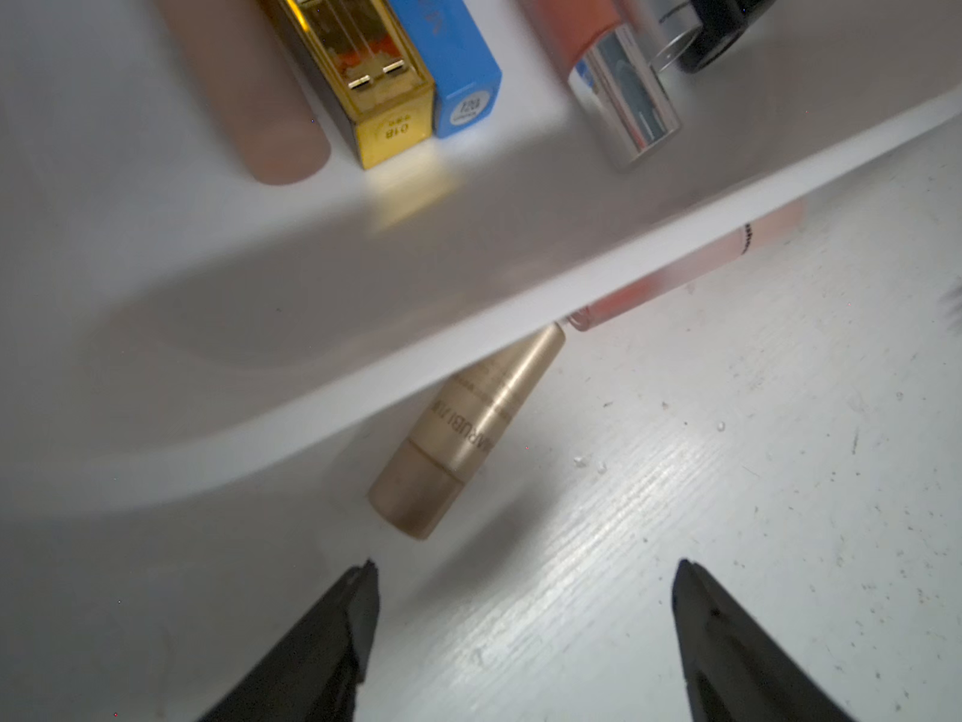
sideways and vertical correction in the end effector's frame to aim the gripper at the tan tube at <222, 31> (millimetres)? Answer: Move 70 mm to the left and 108 mm up.
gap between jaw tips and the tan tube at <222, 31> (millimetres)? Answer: That's about 139 mm.
